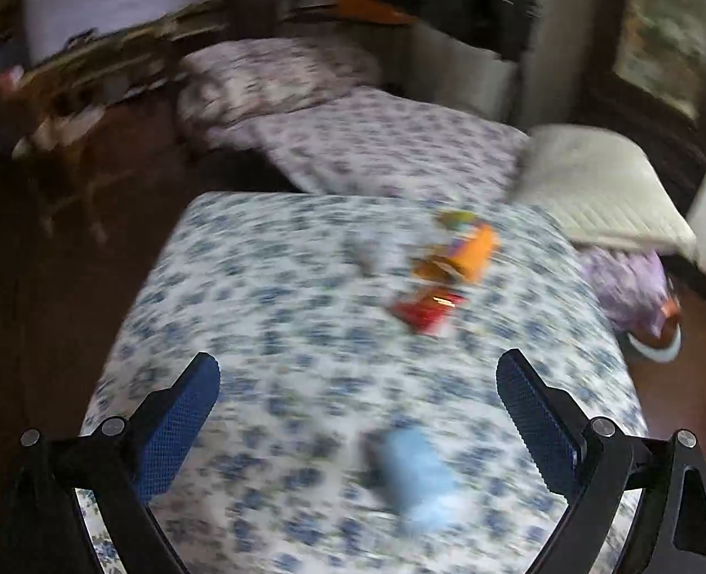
Prompt: Tell me how far into the scene the spot at pixel (415,223) sits, measured from the camera.
(A) 118 mm (B) 391 mm (C) 64 mm (D) 214 mm
Response: B

Prompt: Along the viewing direction, how far away is the spot at pixel (310,271)?
(A) 332 mm (B) 701 mm
Response: A

Prompt: Which object lies further away from the lens, the spot at pixel (132,274) or the spot at pixel (626,320)?
(A) the spot at pixel (626,320) (B) the spot at pixel (132,274)
Response: B

